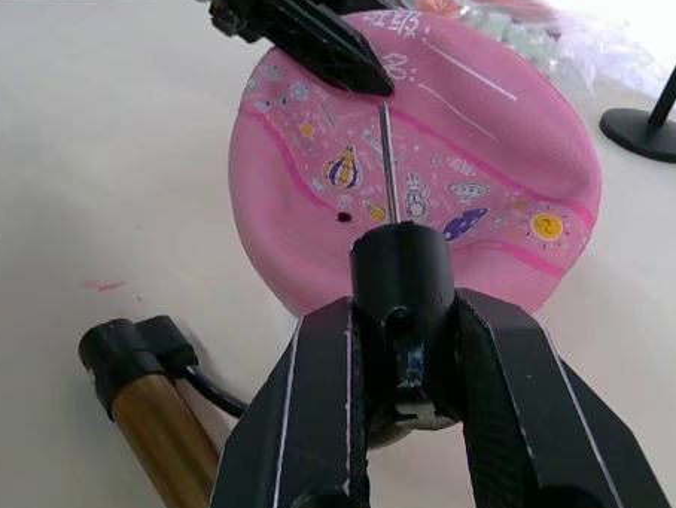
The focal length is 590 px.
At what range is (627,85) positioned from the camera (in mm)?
661

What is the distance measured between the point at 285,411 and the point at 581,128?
213 mm

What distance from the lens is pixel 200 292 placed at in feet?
1.064

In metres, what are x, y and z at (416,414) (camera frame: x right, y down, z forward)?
(0.012, 0.025, 0.089)

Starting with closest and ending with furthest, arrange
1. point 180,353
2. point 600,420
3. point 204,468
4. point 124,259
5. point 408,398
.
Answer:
point 600,420 < point 408,398 < point 204,468 < point 180,353 < point 124,259

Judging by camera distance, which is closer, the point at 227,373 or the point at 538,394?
the point at 538,394

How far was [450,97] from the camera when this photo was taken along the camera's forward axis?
0.858 ft

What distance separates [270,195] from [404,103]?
0.252 feet

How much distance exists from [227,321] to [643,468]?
265 millimetres

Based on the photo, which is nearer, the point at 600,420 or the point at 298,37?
the point at 600,420

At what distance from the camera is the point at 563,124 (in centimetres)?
23.8

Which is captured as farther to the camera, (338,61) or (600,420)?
(338,61)

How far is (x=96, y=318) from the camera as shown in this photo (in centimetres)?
30.0

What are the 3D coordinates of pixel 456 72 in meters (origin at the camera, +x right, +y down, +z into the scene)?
(0.052, -0.080, 0.256)

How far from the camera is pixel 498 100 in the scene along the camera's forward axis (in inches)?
9.81

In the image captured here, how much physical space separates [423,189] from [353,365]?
0.681ft

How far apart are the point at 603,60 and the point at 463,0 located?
171 millimetres

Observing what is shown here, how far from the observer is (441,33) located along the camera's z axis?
0.843 feet

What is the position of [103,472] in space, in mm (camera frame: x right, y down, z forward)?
(-96, 89, 234)

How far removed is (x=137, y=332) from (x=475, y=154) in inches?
6.87

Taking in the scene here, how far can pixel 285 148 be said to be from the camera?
27.5 centimetres

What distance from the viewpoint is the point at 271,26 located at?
0.277 m

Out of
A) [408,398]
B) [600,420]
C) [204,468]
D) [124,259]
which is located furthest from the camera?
[124,259]
